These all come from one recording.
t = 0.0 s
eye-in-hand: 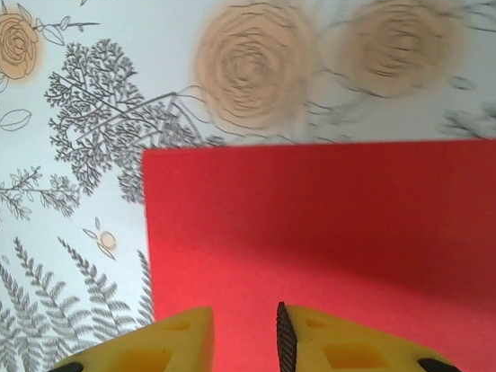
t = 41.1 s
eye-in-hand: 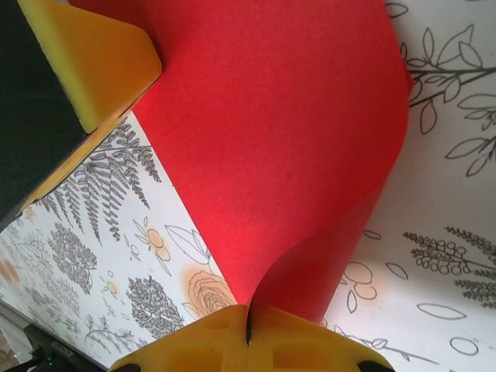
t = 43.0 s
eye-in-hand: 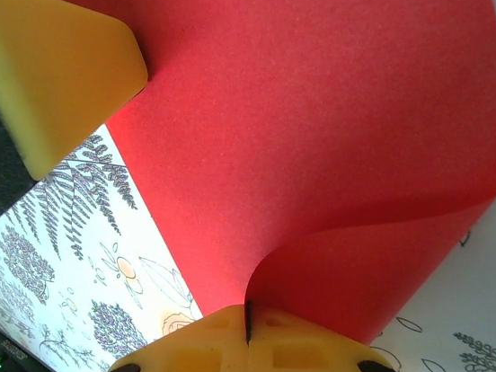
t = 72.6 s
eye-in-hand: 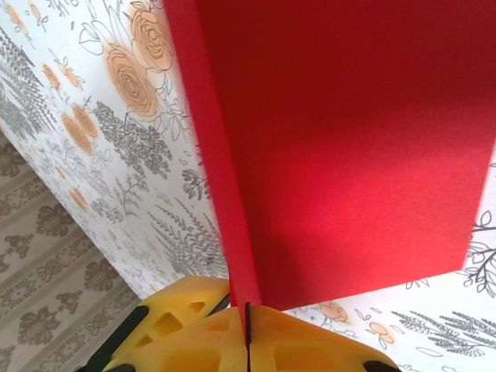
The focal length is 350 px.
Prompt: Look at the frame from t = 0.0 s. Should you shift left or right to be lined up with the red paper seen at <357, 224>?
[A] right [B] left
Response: [A] right

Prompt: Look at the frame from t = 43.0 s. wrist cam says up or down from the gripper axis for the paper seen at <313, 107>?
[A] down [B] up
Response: [B] up

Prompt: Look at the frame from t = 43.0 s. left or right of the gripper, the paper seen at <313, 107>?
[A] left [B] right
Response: [B] right

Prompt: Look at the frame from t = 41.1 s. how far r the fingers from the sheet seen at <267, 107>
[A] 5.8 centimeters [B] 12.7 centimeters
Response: [A] 5.8 centimeters

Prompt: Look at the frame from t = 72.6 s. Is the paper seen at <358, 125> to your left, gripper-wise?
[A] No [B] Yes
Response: [A] No

